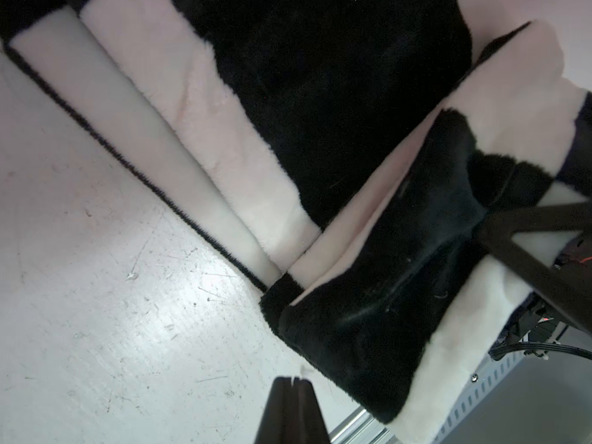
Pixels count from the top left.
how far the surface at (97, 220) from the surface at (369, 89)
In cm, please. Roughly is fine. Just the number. 16
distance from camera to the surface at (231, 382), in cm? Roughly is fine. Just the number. 19
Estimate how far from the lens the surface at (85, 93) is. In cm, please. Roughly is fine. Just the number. 13
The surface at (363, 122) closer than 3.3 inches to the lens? No
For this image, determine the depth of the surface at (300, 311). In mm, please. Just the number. 150
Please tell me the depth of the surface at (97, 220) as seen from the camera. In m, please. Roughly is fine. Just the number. 0.14
